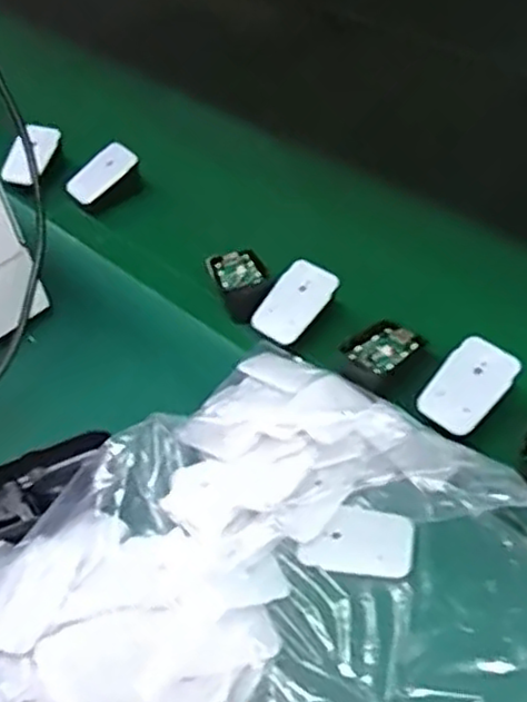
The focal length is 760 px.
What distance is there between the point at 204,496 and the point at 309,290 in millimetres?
194

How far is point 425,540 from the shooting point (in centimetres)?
48.3

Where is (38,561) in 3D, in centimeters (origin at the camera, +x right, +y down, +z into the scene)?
(-13.5, 12.5, 45.3)

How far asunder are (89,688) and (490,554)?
0.248m

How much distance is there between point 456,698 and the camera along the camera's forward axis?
1.384 feet

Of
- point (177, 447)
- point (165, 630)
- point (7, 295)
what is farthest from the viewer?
point (7, 295)

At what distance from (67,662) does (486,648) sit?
0.236 m

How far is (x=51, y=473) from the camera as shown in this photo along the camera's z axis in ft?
1.717

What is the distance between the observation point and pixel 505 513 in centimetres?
50.0

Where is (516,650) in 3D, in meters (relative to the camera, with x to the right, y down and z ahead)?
(0.142, 0.169, 0.438)

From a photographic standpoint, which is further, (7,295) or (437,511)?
(7,295)

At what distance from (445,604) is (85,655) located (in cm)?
21.1

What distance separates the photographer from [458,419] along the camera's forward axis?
1.733 feet

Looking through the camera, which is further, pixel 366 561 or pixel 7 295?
pixel 7 295

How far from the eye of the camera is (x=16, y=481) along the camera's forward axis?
51.5 cm

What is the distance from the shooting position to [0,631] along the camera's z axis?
0.430m

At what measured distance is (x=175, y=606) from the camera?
442 mm

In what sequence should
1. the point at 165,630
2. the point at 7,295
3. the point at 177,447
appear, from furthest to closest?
the point at 7,295, the point at 177,447, the point at 165,630

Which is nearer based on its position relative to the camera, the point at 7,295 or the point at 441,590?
the point at 441,590

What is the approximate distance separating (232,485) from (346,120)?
53.25 inches

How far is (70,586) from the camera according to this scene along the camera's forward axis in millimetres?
450

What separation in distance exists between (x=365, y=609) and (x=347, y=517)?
0.056 meters

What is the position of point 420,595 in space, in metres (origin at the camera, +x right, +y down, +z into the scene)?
(0.094, 0.147, 0.464)
